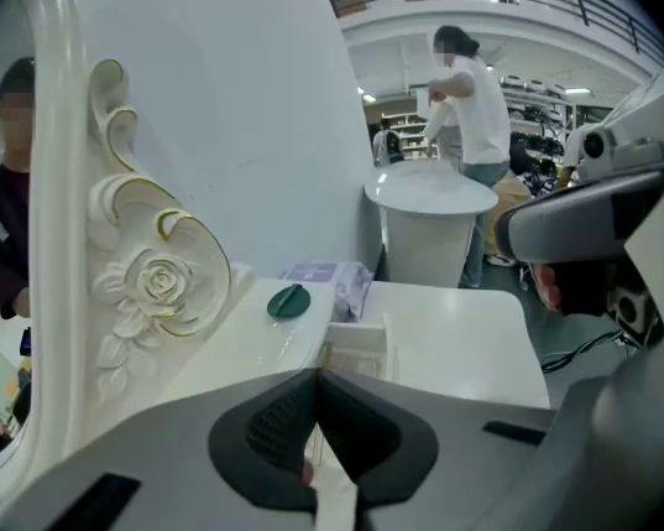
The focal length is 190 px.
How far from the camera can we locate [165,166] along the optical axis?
167mm

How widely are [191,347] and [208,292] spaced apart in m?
0.07

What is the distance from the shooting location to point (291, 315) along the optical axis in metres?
0.20

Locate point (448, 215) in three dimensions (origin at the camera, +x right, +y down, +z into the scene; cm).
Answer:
(39.2, -16.9, 58.2)

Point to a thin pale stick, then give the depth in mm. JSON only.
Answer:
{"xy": [327, 355], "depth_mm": 242}

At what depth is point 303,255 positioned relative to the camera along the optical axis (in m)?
0.46

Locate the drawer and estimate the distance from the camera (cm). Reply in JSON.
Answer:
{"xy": [356, 349], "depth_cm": 23.0}

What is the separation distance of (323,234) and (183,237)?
0.42 m

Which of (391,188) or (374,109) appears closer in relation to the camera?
(391,188)

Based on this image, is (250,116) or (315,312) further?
(250,116)

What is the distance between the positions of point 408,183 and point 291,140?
71.2cm

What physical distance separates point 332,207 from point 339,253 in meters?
0.17

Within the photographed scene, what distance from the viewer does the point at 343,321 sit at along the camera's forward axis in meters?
0.28

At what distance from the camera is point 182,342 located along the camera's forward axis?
164mm

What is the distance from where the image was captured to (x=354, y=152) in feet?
2.87

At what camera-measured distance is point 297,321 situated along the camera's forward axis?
0.20 metres

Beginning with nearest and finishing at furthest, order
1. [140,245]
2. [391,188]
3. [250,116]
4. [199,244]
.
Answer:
[140,245] < [199,244] < [250,116] < [391,188]

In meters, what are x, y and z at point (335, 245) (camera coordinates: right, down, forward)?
(0.013, -0.069, 0.655)

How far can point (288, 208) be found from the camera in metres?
0.40
